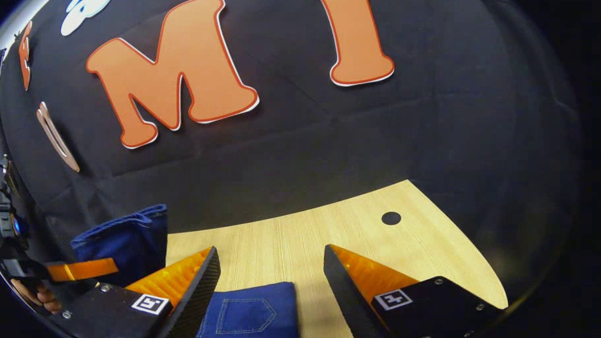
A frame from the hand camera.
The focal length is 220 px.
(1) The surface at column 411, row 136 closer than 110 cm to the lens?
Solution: Yes
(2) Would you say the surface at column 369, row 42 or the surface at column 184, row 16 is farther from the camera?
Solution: surface at column 369, row 42
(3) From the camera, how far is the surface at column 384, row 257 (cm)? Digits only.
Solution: 41.4
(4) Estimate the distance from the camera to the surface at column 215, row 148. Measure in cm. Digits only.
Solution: 40.3
